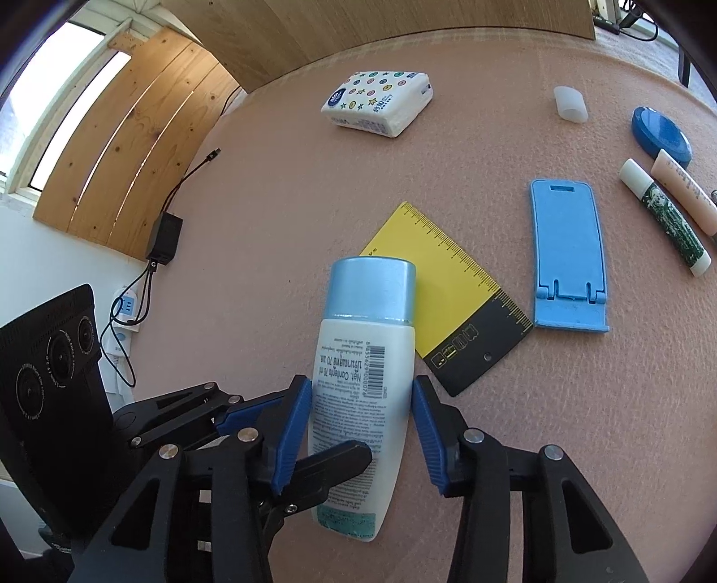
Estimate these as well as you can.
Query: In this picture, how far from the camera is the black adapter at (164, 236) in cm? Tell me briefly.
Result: Looks like 30.3cm.
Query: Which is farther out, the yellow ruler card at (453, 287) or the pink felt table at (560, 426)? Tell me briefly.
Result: The yellow ruler card.
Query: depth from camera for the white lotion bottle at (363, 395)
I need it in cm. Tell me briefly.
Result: Roughly 10.9cm from the viewpoint.
